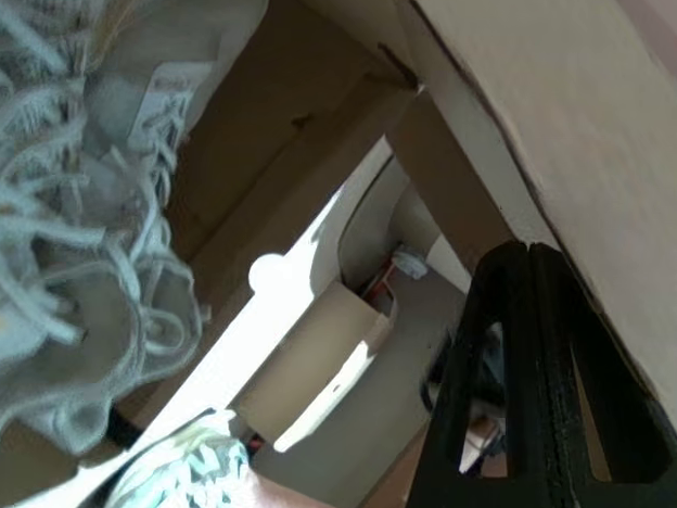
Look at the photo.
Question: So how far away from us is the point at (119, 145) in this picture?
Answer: 33.2 cm

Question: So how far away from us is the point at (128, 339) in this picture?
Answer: 33.1 cm

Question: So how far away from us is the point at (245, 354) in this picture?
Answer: 105.2 cm

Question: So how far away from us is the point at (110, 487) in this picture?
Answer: 95.4 cm

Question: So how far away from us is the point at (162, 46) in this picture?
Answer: 32.7 cm

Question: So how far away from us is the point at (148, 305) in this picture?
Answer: 35.5 cm

